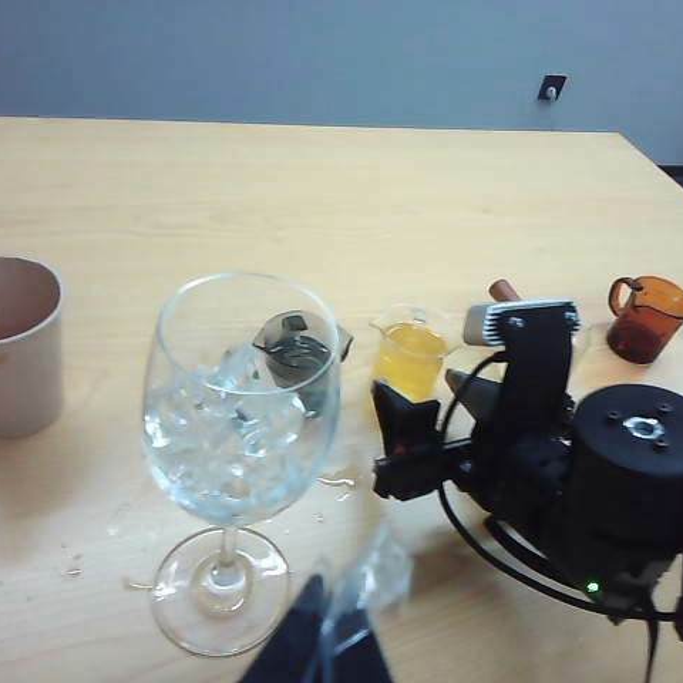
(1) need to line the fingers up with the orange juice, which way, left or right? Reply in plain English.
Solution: Looks like right.
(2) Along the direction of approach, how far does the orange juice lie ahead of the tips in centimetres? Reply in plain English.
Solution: About 36.0cm, forward only.
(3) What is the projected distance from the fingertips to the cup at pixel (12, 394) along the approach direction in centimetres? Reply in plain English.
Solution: Around 24.5cm forward.
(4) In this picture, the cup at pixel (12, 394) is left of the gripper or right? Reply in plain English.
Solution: That's left.
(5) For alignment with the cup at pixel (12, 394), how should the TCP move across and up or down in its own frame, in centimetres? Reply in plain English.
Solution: The gripper should go 21.1cm left and 12.7cm down.
